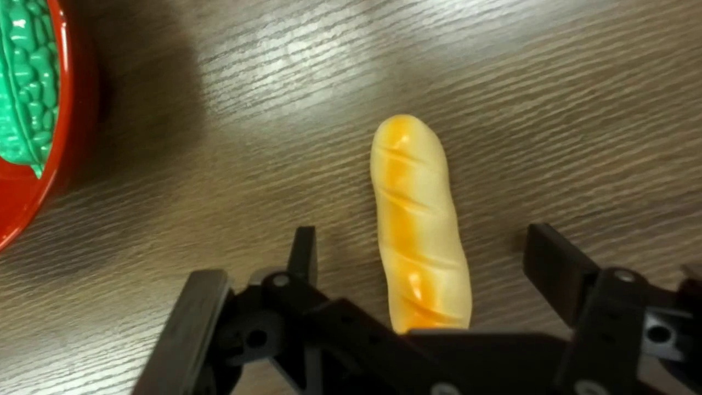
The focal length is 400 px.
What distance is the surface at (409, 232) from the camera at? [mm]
163 millimeters.
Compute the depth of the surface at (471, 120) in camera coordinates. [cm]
17.8 centimeters.
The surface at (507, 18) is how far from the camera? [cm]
17.2 centimeters.
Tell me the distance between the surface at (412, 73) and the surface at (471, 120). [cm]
3.4 centimeters.
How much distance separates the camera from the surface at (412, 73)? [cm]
17.9 centimeters.
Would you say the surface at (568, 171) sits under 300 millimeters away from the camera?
Yes.
